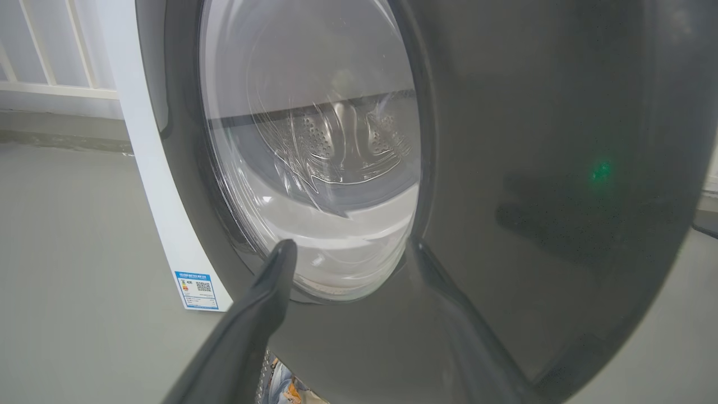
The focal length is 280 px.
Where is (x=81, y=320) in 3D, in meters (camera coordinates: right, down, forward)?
(-0.549, 0.245, 0.520)

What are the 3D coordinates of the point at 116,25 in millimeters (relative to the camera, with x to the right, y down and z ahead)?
(-276, -196, 301)

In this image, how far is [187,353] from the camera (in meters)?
0.50

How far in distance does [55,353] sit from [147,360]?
0.17 meters

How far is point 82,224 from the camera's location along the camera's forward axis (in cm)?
75.5

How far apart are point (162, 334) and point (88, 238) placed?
0.42 metres

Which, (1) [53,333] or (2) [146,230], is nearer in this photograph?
(1) [53,333]

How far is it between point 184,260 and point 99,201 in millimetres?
619

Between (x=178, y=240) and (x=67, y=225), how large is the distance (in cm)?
57.9

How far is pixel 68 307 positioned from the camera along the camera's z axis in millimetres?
536

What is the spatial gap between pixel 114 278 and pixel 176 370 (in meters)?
0.30

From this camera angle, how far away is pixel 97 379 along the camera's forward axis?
0.44 meters

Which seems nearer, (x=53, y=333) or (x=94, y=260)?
(x=53, y=333)

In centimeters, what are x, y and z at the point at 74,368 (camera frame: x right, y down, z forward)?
(-48.9, 29.6, 44.5)

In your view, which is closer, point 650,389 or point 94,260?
point 650,389

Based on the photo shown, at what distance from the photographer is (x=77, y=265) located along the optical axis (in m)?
0.63

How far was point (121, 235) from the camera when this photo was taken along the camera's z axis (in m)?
0.74

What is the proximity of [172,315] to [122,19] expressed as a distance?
532 millimetres

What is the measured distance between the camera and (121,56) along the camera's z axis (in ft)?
1.04

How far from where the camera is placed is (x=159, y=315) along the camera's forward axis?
556 mm

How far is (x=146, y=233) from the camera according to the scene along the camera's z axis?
0.76m
